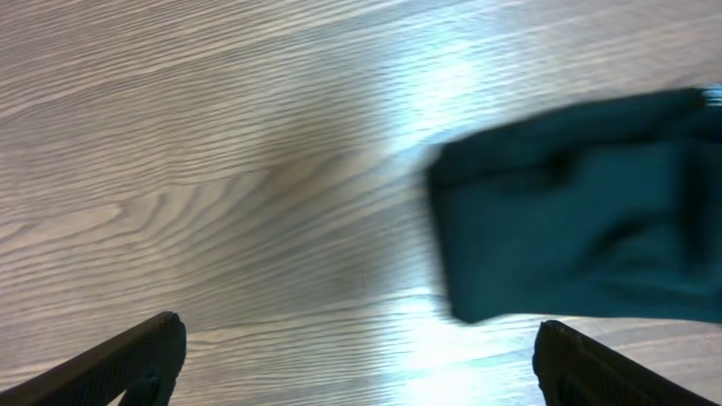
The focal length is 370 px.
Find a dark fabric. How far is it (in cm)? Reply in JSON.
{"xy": [575, 193], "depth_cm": 26.6}
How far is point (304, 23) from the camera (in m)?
0.261
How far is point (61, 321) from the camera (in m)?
0.315
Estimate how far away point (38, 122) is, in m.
0.281
